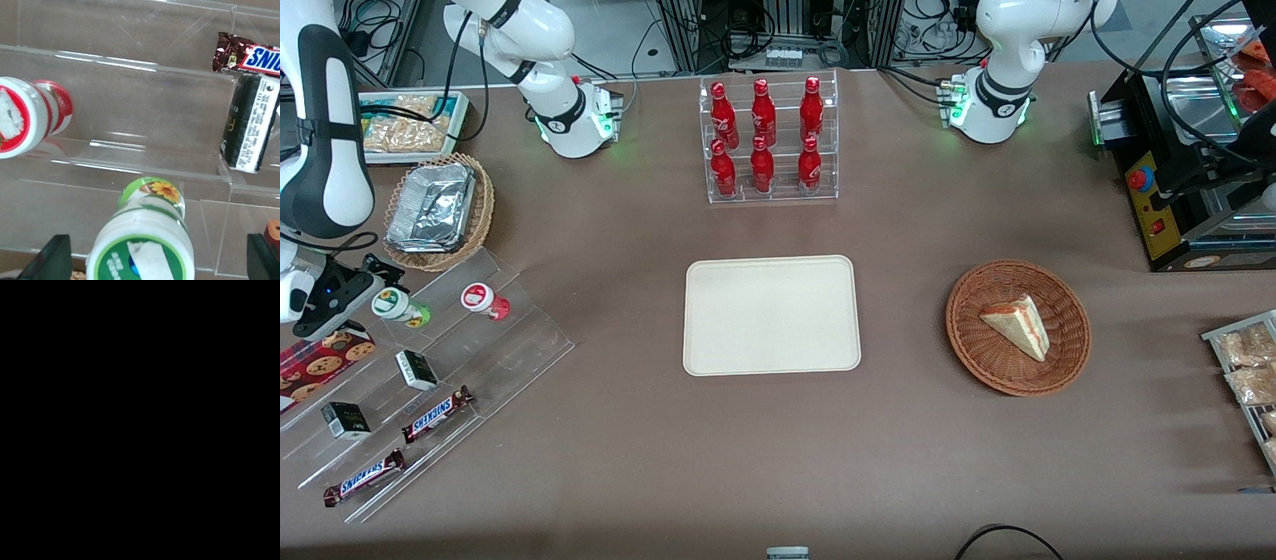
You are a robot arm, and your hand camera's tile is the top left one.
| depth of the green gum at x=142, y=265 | 15cm |
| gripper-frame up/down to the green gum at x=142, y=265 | Down by 1cm |
